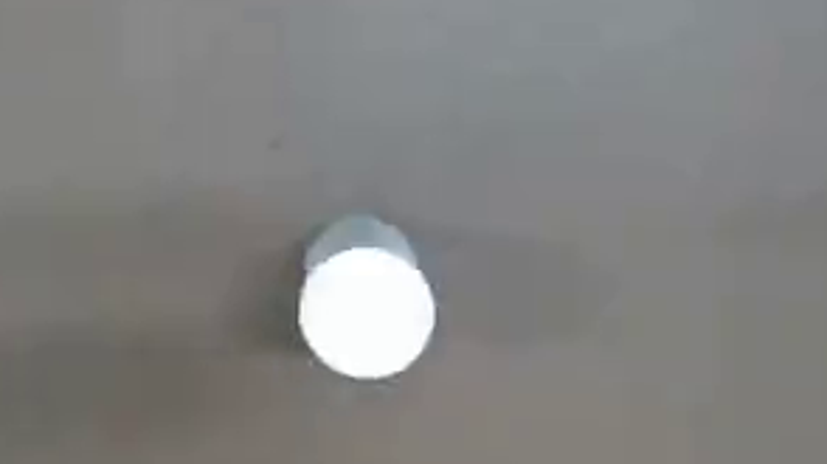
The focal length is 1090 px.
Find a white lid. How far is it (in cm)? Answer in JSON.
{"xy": [364, 305], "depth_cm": 47.9}
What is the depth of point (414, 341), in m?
0.48
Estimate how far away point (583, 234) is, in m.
0.59
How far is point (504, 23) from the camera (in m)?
0.58
